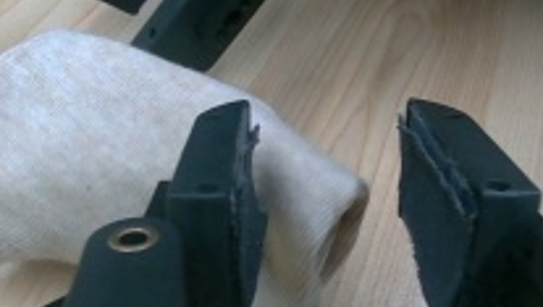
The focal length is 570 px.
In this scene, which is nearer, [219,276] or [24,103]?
[219,276]

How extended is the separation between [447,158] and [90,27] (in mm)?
161

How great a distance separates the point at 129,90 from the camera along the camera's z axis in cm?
11.7

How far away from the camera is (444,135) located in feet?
0.294

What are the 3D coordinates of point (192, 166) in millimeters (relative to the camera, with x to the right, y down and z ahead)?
(-11, 2, 79)

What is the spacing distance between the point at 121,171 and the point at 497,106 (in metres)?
0.134

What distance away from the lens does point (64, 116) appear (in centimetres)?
12.3

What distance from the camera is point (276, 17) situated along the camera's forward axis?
8.48 inches

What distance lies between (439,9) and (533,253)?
168 millimetres

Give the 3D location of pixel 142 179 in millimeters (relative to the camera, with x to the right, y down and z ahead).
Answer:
(-24, 5, 108)

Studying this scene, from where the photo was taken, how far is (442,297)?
0.274ft

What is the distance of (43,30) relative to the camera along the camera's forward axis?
0.676 feet

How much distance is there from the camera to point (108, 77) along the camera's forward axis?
12.3 centimetres

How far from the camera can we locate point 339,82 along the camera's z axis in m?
0.195

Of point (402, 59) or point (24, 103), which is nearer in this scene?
point (24, 103)

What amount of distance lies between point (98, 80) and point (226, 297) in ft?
0.218

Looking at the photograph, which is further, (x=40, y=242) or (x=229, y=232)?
(x=40, y=242)

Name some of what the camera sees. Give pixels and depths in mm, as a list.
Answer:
- sock [61, 145]: 122 mm
